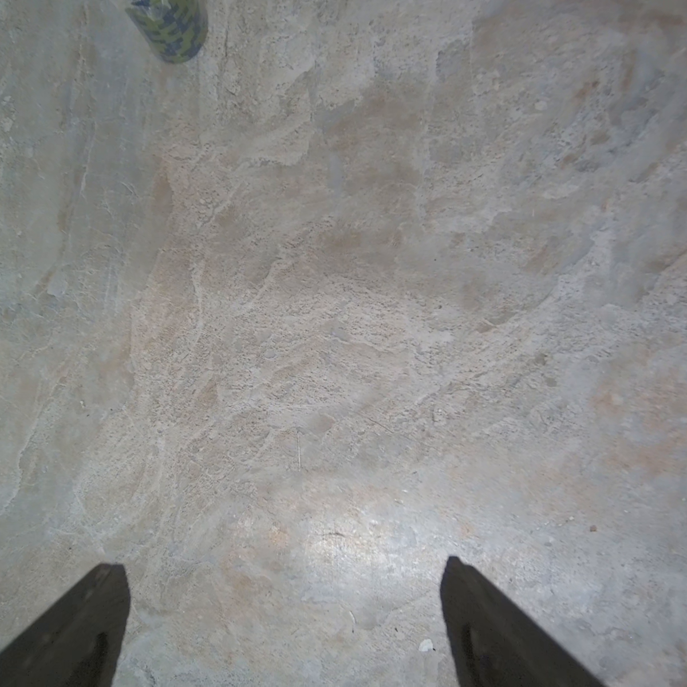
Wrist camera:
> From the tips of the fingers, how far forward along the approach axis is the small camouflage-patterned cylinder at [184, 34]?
21.1 cm
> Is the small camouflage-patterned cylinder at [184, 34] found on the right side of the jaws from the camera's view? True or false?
False
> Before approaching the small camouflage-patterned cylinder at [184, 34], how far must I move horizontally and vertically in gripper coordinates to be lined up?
6.0 cm left, 14.2 cm up
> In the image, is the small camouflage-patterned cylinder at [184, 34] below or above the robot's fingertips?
Above
